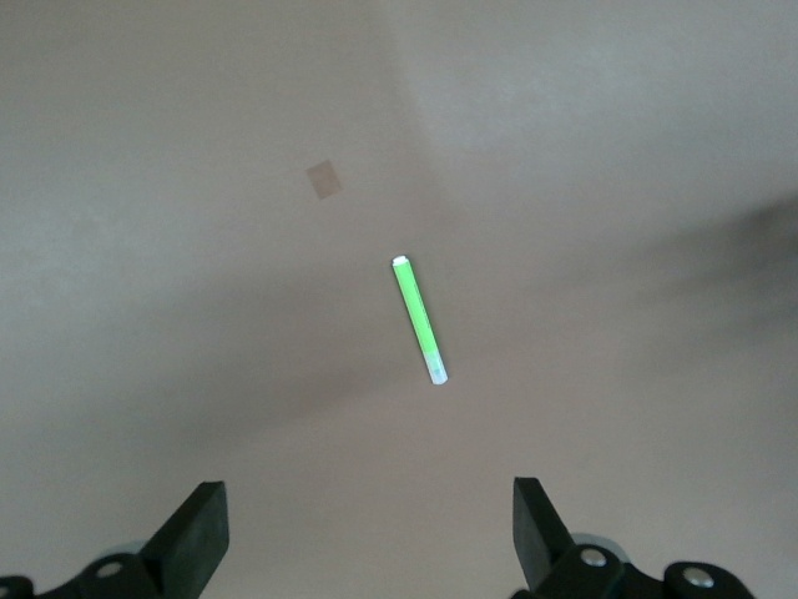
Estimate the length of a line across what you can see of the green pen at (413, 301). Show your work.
Physical size: about 13.6 cm
Endpoints: (398, 256), (441, 384)
Apparent size = sqrt((441 - 398)^2 + (384 - 256)^2) = 135 px
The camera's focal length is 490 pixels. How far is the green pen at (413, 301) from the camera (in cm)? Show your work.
Distance from the camera = focal length * physical size / apparent size = 490 * 13.6 / 135 = 49.4 cm
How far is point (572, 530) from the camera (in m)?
0.540
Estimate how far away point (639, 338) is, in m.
0.491
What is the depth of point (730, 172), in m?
0.457
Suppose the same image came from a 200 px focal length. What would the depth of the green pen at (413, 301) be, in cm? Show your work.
Distance from the camera = focal length * physical size / apparent size = 200 * 13.6 / 135 = 20.1 cm
